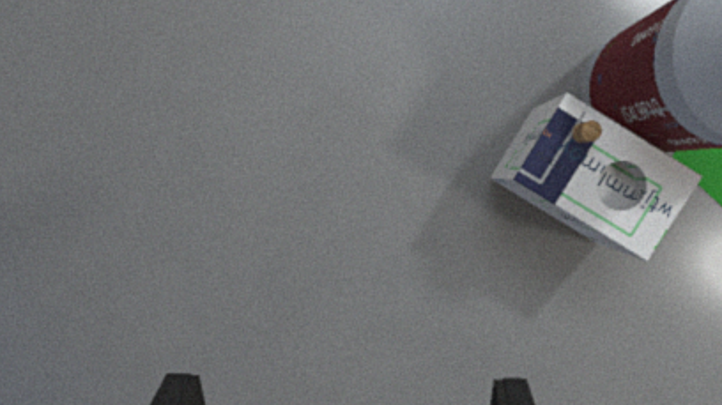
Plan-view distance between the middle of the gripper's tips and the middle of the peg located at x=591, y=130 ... 0.118 meters
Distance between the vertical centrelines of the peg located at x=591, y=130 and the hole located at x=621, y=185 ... 0.030 meters
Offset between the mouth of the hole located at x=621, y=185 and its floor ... 0.013 meters
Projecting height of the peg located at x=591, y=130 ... 0.013 meters
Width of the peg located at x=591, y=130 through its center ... 0.009 meters
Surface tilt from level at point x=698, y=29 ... 56°
